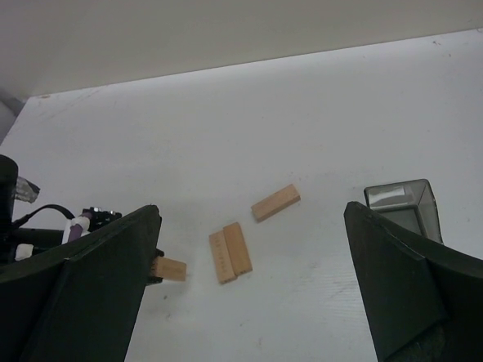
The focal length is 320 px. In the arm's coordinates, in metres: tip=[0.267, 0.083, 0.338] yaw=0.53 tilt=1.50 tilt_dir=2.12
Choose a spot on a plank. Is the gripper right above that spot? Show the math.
Plank: pixel (288, 196)
Spot straight below the gripper: (324, 327)
Offset right in the picture ≈ -0.033 m
Offset up in the picture ≈ 0.181 m
Picture right, in the arm's axes = (cos(yaw), sin(yaw)) = (cos(0.53), sin(0.53)) = (0.863, 0.506)
Picture up, in the arm's axes = (-sin(yaw), cos(yaw)) = (-0.506, 0.863)
Move = offset right × picture right + offset up × picture up = -0.033 × (0.863, 0.506) + 0.181 × (-0.506, 0.863) = (-0.120, 0.140) m
Goal = tip + move = (0.267, 0.083) + (-0.120, 0.140) = (0.147, 0.223) m
Distance to move = √((-0.120)² + 0.140²) = 0.184 m
Lined up (within 0.02 m)? 0.184 ≥ 0.02, so no
